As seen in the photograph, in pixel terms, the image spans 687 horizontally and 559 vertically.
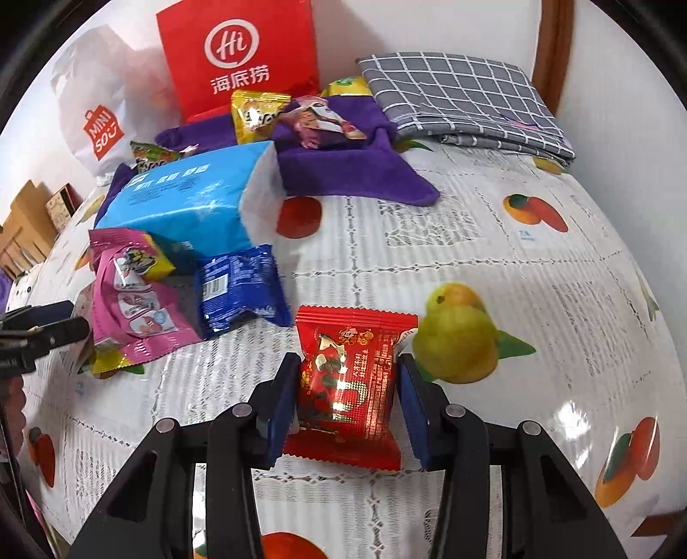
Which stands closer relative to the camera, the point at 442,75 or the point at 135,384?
the point at 135,384

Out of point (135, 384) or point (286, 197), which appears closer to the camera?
point (135, 384)

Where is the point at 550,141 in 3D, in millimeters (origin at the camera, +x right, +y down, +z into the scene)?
(309, -232, 267)

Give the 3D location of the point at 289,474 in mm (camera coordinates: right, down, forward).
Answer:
(-28, 85, 101)

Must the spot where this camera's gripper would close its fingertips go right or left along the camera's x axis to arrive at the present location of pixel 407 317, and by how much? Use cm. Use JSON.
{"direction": "right", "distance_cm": 2.4}

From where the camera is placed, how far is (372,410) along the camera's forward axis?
0.306ft

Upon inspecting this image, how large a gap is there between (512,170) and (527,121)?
166 millimetres

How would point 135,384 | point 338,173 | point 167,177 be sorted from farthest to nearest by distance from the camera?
1. point 338,173
2. point 167,177
3. point 135,384

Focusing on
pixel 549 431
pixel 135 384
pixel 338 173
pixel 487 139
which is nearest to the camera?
pixel 549 431

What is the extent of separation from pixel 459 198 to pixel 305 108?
0.180m

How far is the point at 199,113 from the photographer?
0.308 meters

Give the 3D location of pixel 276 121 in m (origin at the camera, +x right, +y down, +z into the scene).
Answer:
(-0.077, -0.182, 0.231)

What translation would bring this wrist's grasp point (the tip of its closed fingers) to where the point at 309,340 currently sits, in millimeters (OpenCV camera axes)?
(-18, -17, -20)

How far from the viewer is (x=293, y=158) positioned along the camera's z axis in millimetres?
194

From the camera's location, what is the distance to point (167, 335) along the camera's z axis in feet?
0.414

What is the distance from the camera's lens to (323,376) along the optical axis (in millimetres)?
100

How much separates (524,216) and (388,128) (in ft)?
0.510

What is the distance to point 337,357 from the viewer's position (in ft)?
0.338

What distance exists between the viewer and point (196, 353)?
0.138 meters

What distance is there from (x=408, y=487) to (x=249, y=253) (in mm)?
154

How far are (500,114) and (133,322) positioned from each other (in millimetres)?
495

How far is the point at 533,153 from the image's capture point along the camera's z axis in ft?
0.922

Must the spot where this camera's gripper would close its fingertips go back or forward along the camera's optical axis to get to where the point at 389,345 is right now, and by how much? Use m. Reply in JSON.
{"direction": "back", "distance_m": 0.024}

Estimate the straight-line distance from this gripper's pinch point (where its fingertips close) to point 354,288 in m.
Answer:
0.051

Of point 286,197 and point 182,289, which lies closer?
point 182,289

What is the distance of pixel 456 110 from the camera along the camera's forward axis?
0.275m

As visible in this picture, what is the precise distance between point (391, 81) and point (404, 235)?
285 millimetres
